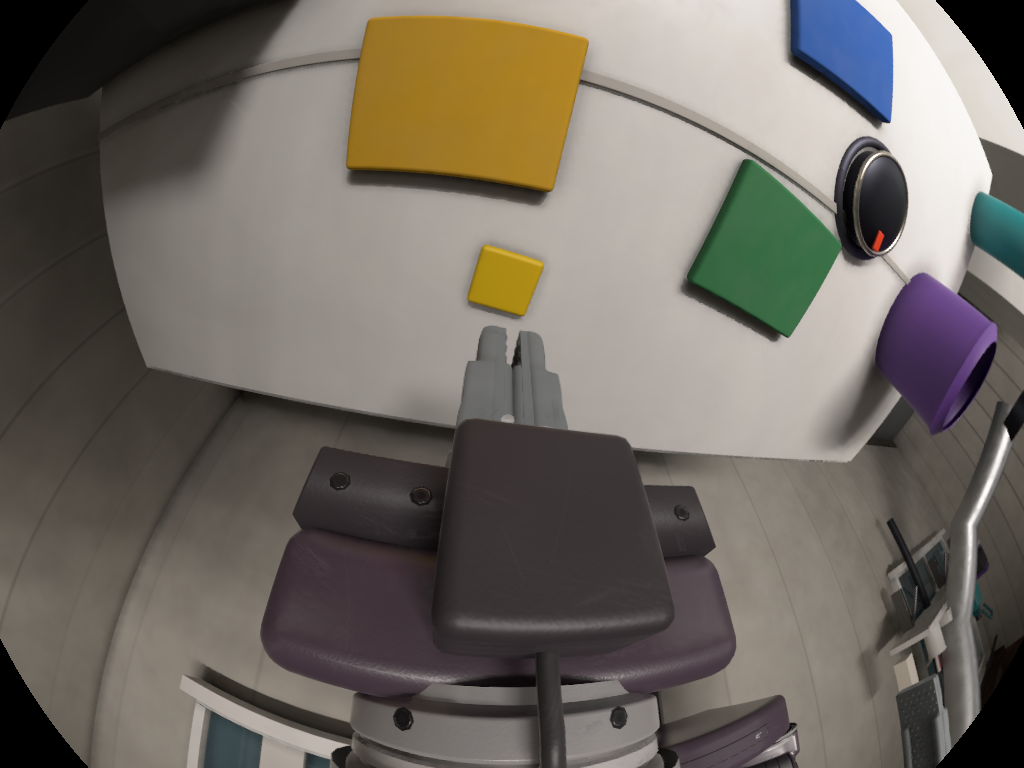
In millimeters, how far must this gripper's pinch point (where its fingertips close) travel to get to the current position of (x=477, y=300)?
124

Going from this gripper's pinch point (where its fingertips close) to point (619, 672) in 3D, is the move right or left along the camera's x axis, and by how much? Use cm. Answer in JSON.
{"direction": "right", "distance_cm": 2.0}

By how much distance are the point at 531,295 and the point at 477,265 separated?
4.9cm

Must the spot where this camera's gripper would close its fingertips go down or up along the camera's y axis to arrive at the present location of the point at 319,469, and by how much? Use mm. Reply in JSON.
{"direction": "down", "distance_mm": 32}

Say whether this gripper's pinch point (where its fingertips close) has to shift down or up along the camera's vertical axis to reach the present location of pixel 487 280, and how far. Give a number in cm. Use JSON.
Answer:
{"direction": "up", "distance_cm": 6.6}

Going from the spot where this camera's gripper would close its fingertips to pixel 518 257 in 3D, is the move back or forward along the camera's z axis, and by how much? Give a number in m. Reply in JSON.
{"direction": "forward", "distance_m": 0.088}

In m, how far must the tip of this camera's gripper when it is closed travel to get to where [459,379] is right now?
0.17

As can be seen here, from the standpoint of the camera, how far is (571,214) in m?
0.23

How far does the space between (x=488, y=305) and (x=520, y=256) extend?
48mm

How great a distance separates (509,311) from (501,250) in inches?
2.02

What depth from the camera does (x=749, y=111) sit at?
0.16 metres

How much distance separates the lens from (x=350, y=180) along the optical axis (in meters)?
0.21

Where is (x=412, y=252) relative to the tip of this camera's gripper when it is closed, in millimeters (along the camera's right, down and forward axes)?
(-76, -89, 91)

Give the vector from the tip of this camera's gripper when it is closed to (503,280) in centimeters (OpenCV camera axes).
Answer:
(-0.4, -6.6, 9.9)

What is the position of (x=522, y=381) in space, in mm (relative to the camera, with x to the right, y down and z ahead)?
(4, -1, 120)

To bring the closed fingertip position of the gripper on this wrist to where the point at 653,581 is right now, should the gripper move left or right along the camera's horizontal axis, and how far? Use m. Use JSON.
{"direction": "right", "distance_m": 0.021}

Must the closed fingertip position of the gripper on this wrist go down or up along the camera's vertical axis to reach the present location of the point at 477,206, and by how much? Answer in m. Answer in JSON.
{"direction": "up", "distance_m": 0.116}

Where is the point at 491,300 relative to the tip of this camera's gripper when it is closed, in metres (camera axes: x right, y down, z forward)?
(-0.014, -0.053, 0.110)

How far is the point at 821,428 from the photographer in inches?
15.17

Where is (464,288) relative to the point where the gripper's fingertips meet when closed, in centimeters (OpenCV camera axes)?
(-3.6, -6.3, 11.1)
